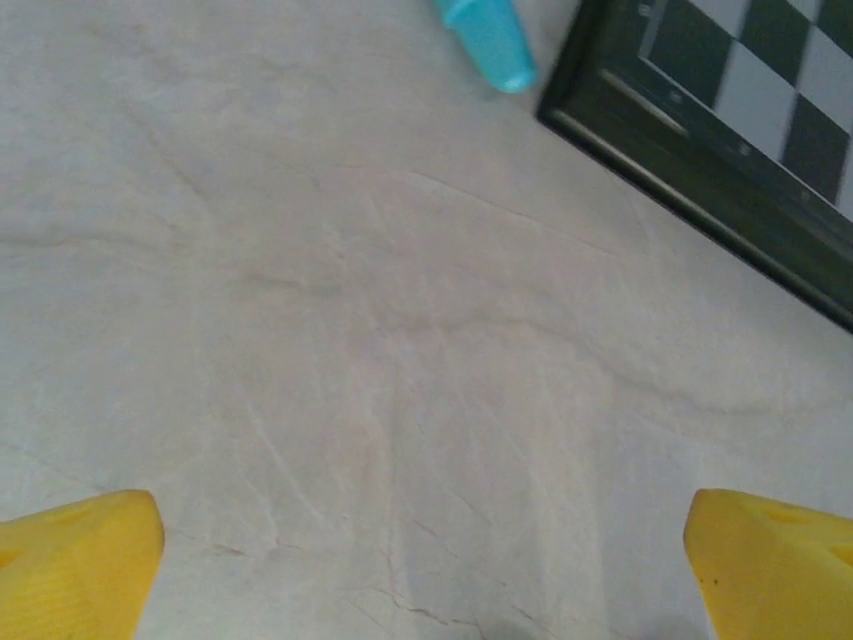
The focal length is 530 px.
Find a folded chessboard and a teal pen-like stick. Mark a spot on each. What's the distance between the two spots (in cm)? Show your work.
Folded chessboard: at (727, 127), depth ≈ 21.5 cm
Teal pen-like stick: at (487, 38), depth ≈ 20.2 cm
Difference across the image ≈ 10.6 cm
Depth difference = 21.5 − 20.2 = 1.3 cm
Straight-line distance = √(difference across the image² + depth difference²) = √(10.6² + 1.3²) = 10.7 cm
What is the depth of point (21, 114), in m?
0.161
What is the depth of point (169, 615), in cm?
16.0
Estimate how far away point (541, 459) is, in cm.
21.3
